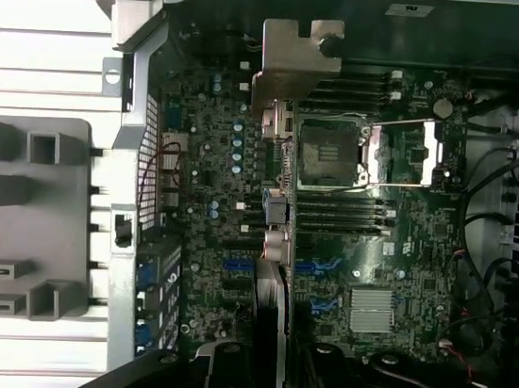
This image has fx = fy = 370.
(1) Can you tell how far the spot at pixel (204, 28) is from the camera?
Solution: 30.4 cm
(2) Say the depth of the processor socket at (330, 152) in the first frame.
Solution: 37.4 cm
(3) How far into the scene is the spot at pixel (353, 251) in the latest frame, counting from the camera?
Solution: 37.9 cm
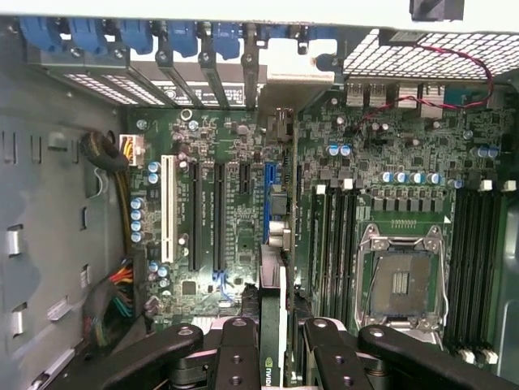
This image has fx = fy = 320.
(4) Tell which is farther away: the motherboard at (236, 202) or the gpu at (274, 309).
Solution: the motherboard
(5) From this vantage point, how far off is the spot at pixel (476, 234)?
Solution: 27.2 cm
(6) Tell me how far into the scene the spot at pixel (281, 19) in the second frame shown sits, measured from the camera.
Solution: 10.9 cm
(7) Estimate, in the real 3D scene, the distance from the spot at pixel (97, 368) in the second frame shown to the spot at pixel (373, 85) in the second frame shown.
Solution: 24.3 cm
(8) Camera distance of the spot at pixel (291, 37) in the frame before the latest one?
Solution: 11.4 cm
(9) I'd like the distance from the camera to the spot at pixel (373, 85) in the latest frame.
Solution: 24.2 cm
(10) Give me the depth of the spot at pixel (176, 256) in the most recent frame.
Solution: 26.6 cm
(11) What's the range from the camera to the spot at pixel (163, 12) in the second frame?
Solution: 10.8 cm
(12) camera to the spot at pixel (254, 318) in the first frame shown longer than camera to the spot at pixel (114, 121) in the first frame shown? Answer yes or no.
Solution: no
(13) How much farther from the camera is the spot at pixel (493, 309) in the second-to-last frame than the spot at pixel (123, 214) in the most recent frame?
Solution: 9.3 cm
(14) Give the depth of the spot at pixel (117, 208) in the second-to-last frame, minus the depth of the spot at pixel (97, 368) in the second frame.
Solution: 14.2 cm
